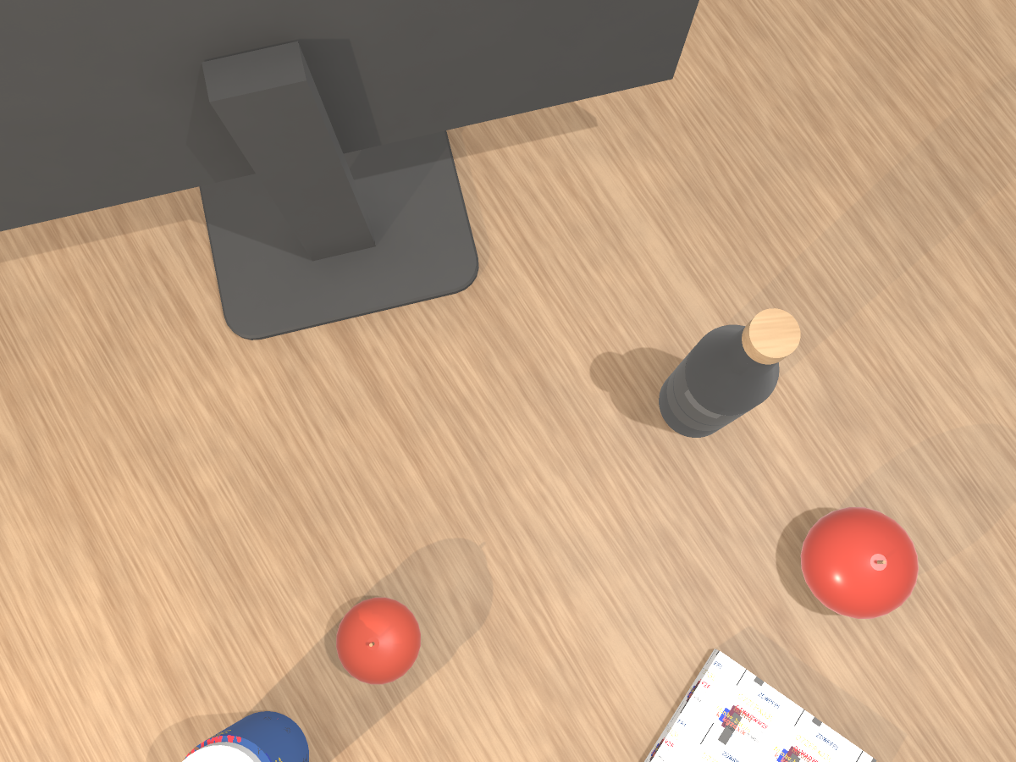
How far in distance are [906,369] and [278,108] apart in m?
0.543

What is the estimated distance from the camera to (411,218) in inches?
30.46

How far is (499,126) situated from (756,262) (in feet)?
0.837

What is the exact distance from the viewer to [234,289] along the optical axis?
76.1 centimetres

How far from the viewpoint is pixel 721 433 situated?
747mm

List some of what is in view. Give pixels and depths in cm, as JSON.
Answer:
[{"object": "bottle", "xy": [727, 373], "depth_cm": 58.2}]

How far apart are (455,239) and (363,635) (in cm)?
33.2

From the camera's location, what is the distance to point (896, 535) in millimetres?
661

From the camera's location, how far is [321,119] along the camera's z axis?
54.8cm

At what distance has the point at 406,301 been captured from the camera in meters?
0.760

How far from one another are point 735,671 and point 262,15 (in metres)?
0.559

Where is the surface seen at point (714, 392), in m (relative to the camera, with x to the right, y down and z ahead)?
(0.138, 0.008, 0.603)

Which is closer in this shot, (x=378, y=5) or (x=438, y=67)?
(x=378, y=5)

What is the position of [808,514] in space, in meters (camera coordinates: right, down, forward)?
(0.245, 0.109, 0.734)

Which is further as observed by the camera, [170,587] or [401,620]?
[170,587]

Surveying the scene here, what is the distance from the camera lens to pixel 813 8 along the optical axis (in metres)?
0.824

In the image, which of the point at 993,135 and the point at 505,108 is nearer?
the point at 505,108

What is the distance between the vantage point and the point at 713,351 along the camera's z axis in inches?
23.36
